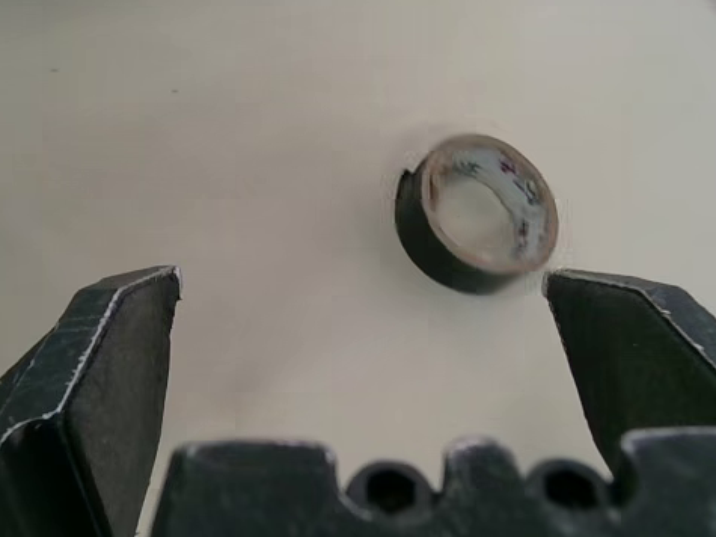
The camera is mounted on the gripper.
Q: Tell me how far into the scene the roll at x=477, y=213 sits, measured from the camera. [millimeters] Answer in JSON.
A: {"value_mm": 213}
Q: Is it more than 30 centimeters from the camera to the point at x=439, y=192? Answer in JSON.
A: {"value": false}
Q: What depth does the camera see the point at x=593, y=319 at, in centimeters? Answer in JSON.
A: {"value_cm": 9.2}
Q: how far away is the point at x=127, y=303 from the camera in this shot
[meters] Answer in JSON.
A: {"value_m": 0.075}
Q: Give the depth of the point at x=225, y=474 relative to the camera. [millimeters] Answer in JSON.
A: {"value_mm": 52}
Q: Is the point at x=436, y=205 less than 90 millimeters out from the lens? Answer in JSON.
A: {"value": false}
